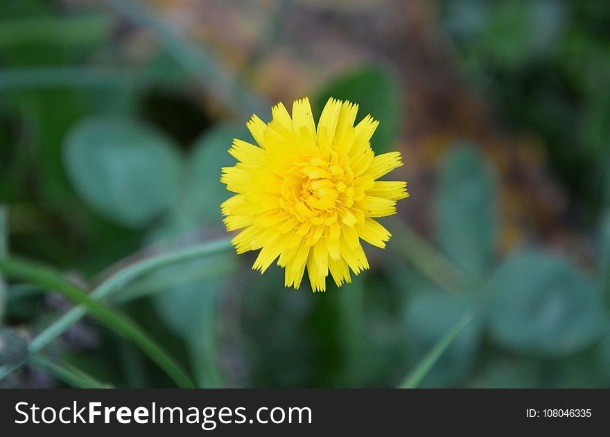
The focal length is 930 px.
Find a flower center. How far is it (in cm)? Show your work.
Pixel: (319, 188)
Opposite edges: (286, 209), (350, 169)
Apparent size = √((350 - 286)² + (209 - 169)²) = 75 px
Physical size ≈ 1.1 cm
Distance from the camera = focal length · physical size / apparent size = 930 · 1.1 / 75 = 13.6 cm
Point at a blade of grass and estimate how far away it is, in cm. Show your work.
Pixel: (122, 282)
Opposite edges: (30, 342), (227, 239)
Apparent size = √((227 - 30)² + (342 - 239)²) = 222 px
Physical size ≈ 3.4 cm
Distance from the camera = focal length · physical size / apparent size = 930 · 3.4 / 222 = 14.2 cm
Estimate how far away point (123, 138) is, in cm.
20.8
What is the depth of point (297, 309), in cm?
20.6
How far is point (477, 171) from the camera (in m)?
0.20
